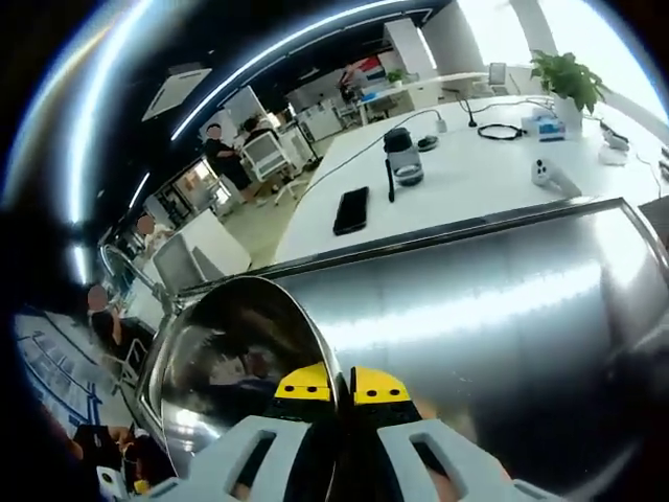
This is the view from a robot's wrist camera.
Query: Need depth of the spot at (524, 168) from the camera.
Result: 13.9 in
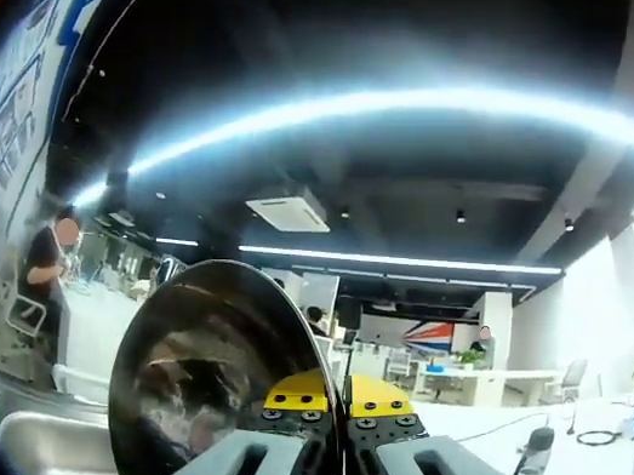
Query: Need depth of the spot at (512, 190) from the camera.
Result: 89.7 in
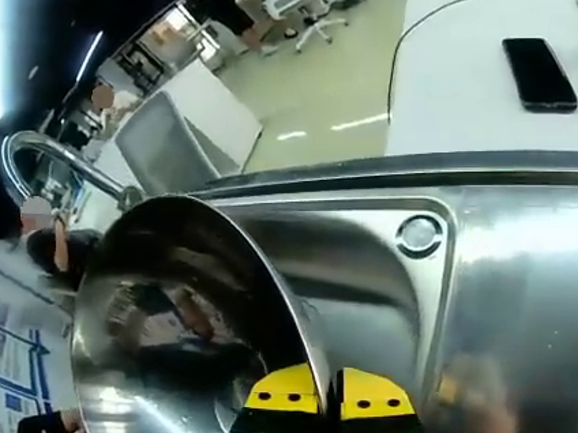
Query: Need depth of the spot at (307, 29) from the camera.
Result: 106.2 in
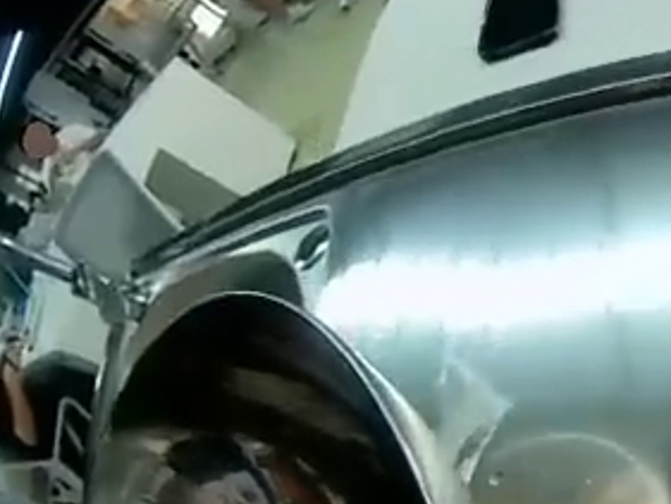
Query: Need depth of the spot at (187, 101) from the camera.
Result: 76.9 in
